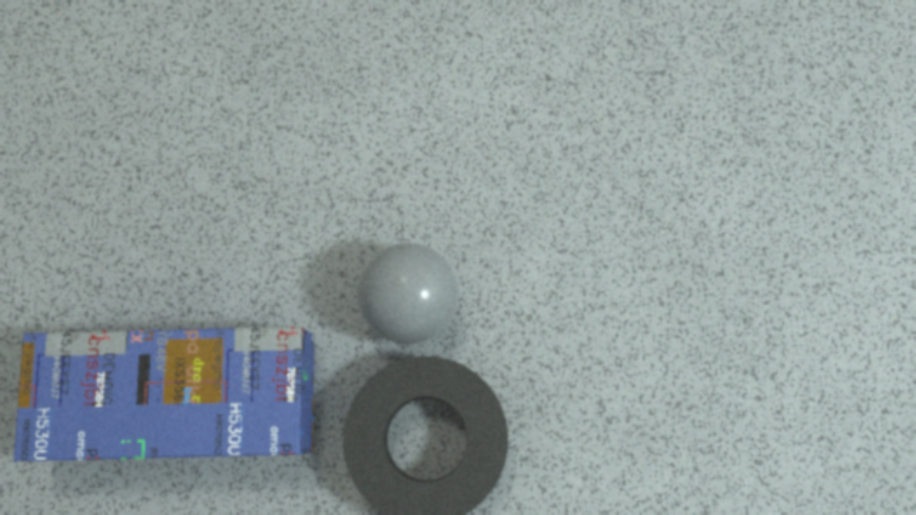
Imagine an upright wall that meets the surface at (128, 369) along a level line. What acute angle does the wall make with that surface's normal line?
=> 0 deg
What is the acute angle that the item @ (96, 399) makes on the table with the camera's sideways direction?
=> 1 deg
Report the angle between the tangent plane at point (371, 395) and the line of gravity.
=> 90 deg
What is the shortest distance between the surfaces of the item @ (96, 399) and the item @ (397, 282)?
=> 0.9 in
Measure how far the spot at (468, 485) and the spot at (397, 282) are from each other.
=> 3.2 in
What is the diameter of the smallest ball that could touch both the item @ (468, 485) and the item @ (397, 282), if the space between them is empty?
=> 0.2 in
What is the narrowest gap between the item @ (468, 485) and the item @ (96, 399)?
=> 0.6 in
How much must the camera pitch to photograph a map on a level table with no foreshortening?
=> 12 deg
